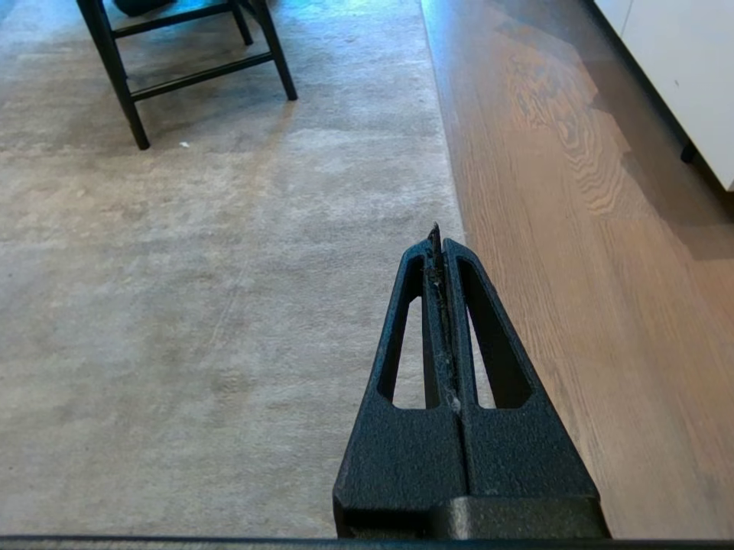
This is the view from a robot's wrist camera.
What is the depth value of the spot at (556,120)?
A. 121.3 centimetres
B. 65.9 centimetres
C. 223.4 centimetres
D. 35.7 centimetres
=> A. 121.3 centimetres
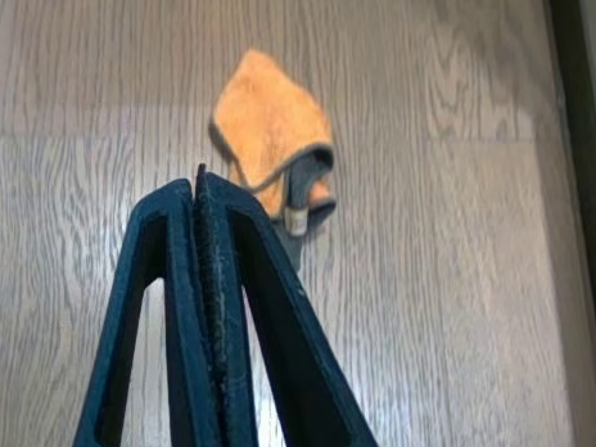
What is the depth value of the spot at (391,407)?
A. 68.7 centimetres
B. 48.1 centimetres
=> A. 68.7 centimetres
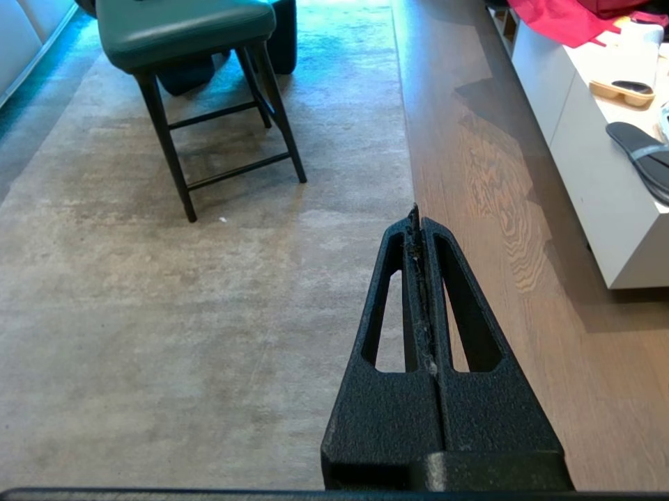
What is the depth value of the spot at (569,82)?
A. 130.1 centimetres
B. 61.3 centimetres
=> A. 130.1 centimetres
